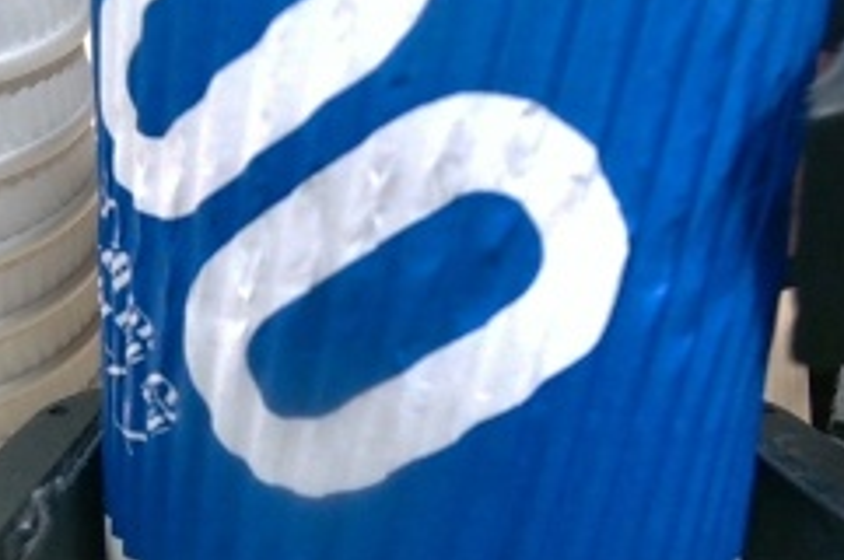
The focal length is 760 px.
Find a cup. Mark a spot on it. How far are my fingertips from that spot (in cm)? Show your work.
Where the fingertips would meet: at (394, 432), depth ≈ 11.4 cm
Cup: at (446, 166), depth ≈ 4.8 cm
Forward = object depth - fingertip depth = 4.8 - 11.4 = -6.6 cm
Right of the fingertips ≈ -0.2 cm
Down from the fingertips ≈ -2.1 cm
Distance = sqrt(forward^2 + right^2 + down^2) = sqrt((-6.6)^2 + (-0.2)^2 + (-2.1)^2) = 6.9 cm
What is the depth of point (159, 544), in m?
0.063
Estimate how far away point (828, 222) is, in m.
0.051
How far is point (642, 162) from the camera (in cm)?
4.9
